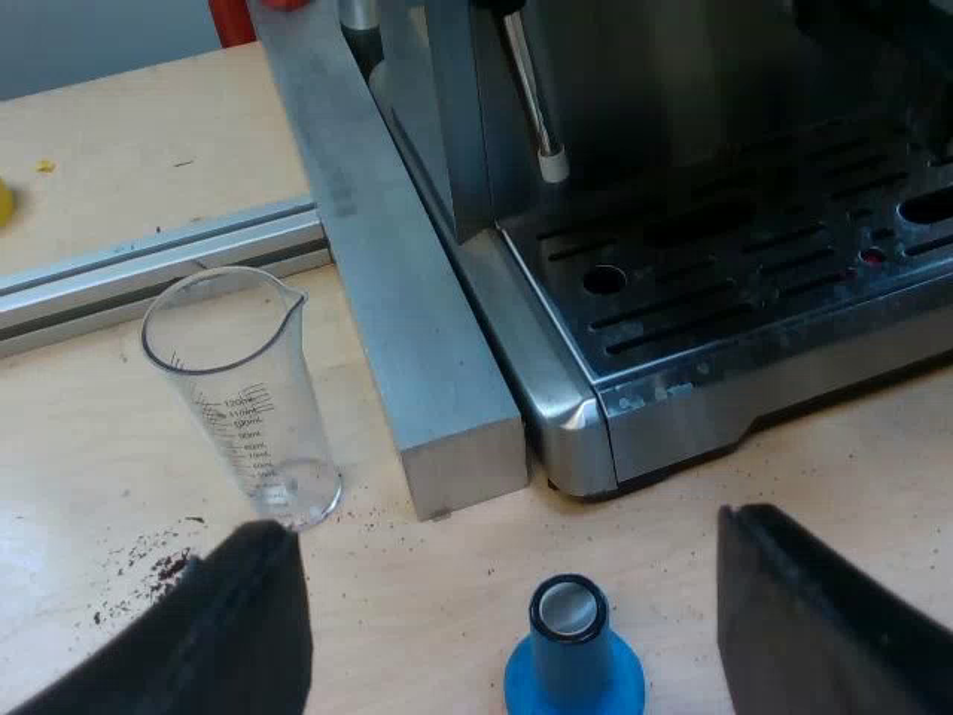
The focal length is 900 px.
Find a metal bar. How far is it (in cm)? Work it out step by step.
Position in the image: (395, 283)
Endpoints: (336, 261), (433, 229)
Size in pixels = sqrt((433 - 336)**2 + (261 - 229)**2) = 102 px
Real size ~ 5.0 cm
Distance = focal length * real size / size in pixels = 900 * 5.0 / 102 = 44.1 cm
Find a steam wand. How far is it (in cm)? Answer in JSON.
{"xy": [533, 91], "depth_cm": 38.4}
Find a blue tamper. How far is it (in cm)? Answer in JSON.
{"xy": [574, 663], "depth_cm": 28.3}
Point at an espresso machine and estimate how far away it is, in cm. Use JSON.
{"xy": [715, 224], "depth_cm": 41.8}
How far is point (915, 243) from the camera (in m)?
0.40
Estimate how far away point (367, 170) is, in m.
0.48
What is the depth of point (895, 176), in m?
0.43
